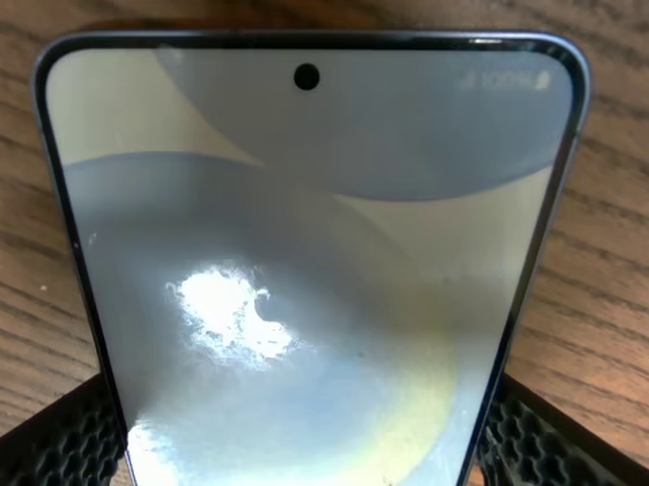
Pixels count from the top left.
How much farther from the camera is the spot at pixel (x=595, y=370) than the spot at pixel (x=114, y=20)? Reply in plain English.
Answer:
The spot at pixel (x=595, y=370) is 0.038 m farther back.
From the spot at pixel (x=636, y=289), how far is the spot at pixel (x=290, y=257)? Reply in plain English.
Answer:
My estimate is 0.068 m.
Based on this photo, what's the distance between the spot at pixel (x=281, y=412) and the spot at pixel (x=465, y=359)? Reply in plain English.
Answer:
roughly 0.035 m
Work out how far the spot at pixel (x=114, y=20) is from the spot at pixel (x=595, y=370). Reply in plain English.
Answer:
I'd say 0.112 m.
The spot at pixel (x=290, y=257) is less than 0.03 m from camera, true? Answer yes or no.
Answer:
No
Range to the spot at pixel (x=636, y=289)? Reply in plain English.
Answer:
The camera is 0.088 m from the spot at pixel (x=636, y=289).
